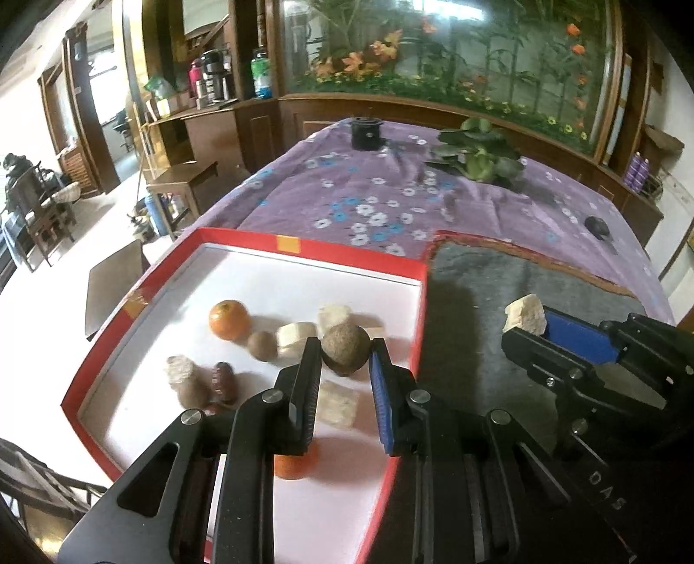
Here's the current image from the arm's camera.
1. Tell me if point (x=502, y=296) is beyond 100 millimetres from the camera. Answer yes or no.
yes
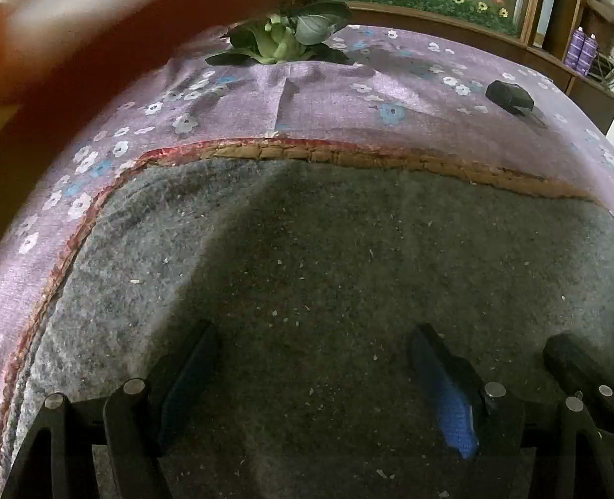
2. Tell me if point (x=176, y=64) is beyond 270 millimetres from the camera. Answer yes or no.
yes
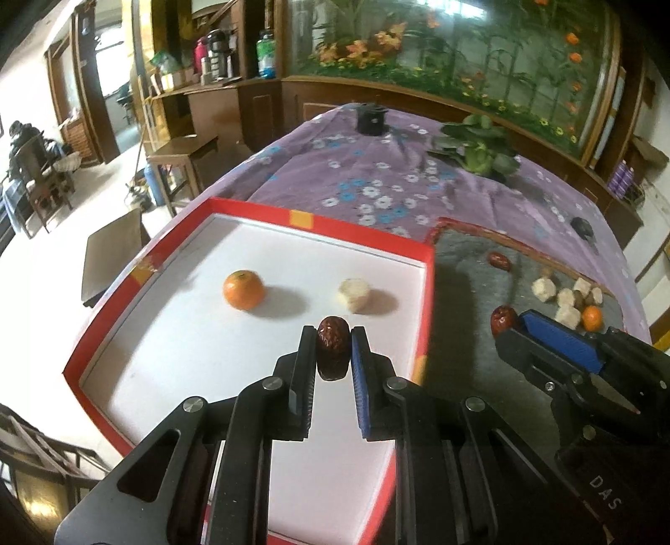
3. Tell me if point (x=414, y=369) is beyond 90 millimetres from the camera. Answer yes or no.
yes
